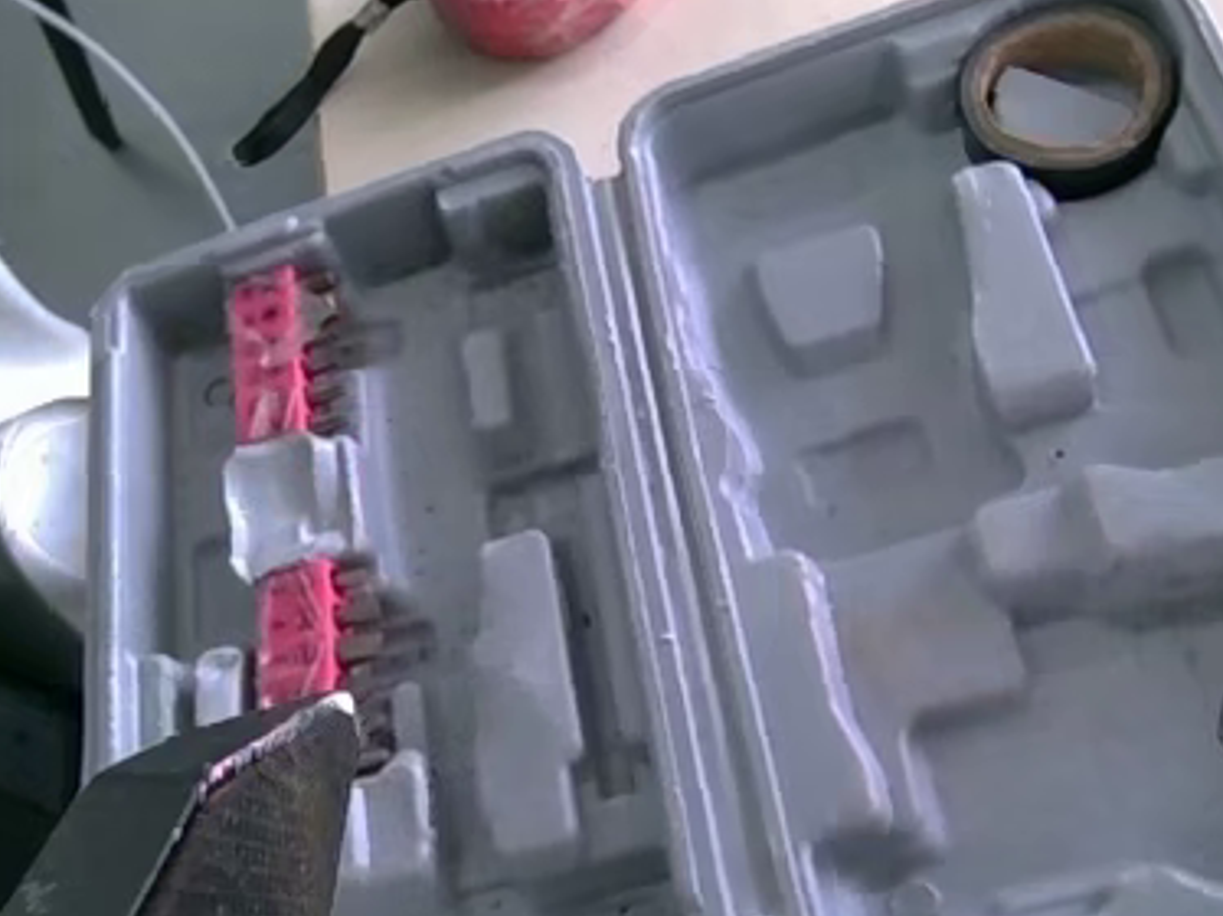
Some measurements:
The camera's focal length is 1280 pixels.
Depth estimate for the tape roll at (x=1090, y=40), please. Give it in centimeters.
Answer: Its depth is about 26.2 cm.
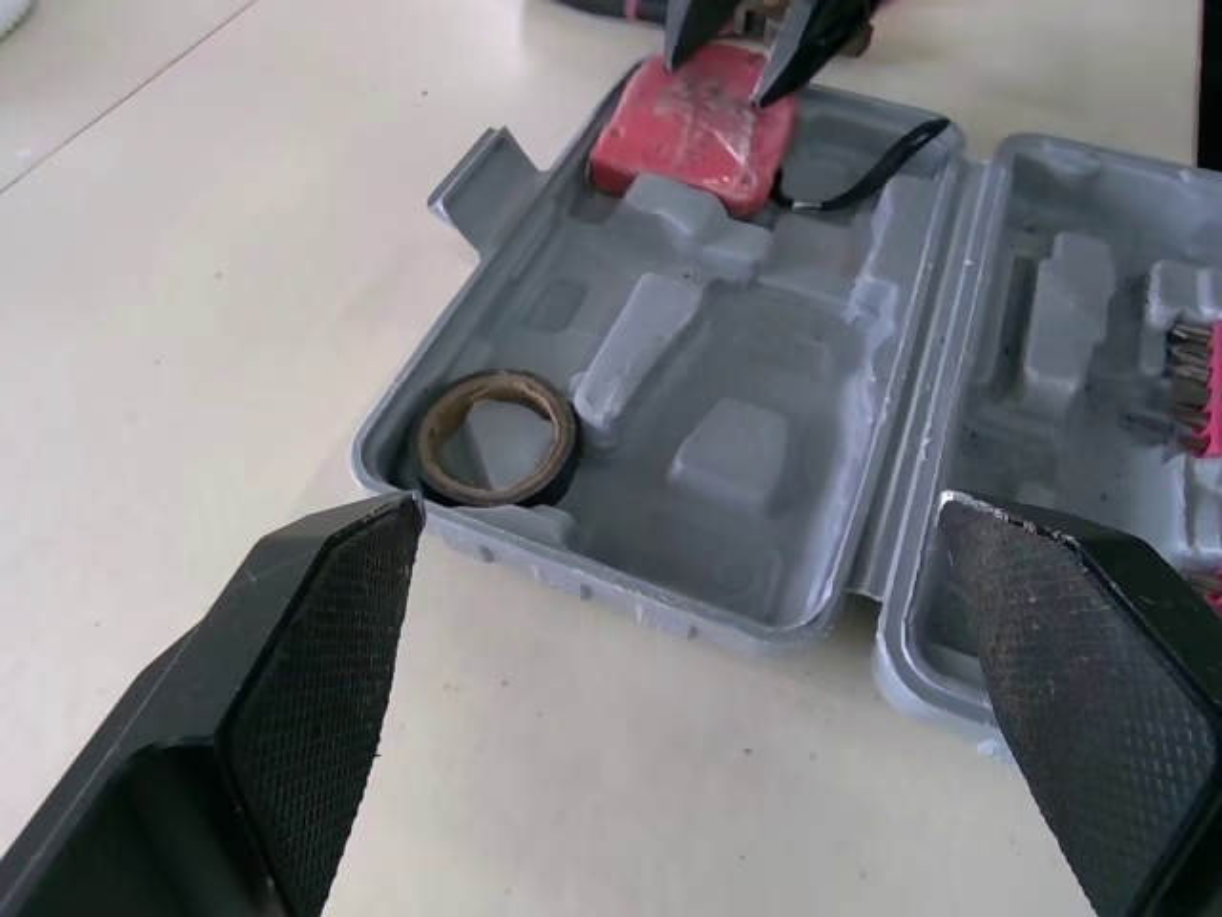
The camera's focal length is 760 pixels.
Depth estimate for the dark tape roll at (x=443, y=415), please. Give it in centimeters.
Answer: Its depth is about 19.5 cm.
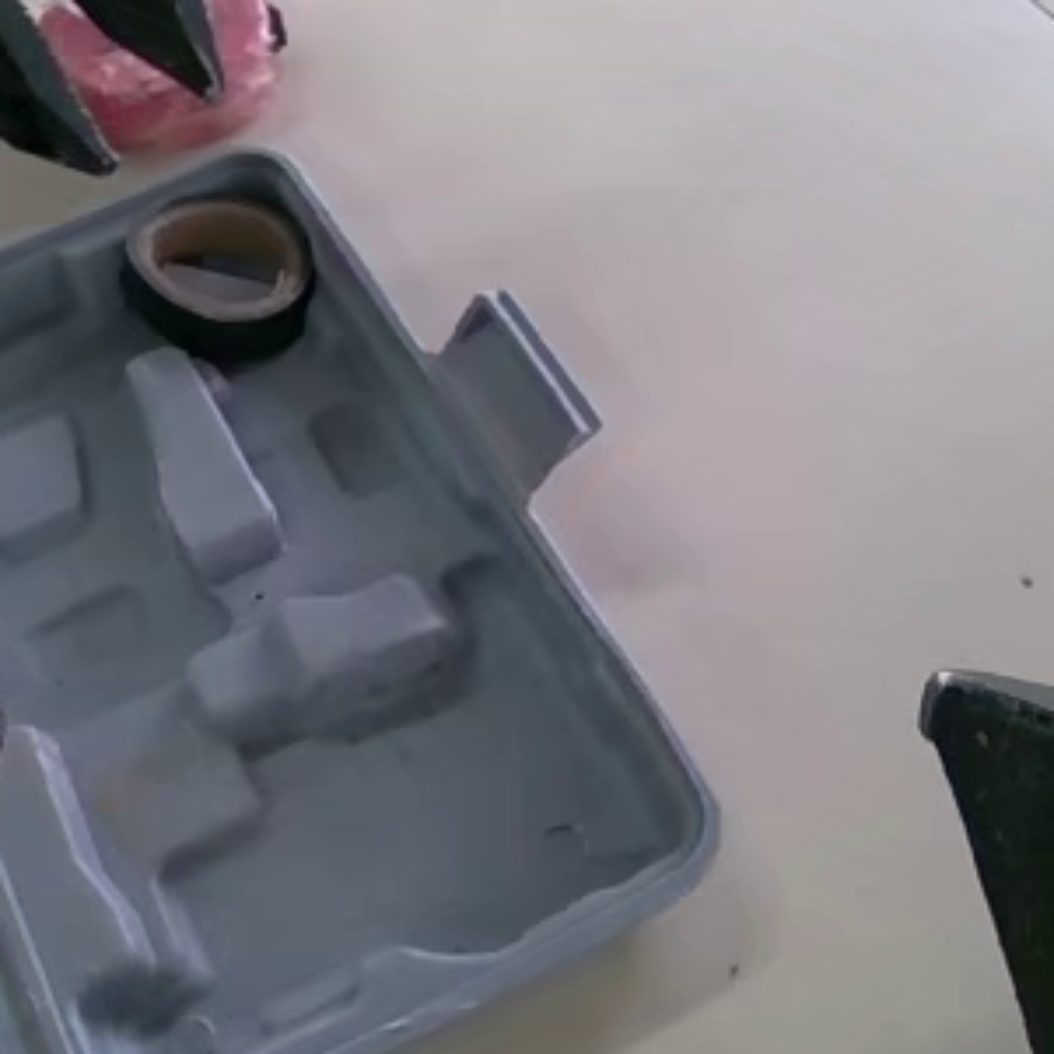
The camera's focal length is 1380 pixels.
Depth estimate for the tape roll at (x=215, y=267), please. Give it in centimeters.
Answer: Its depth is about 31.6 cm.
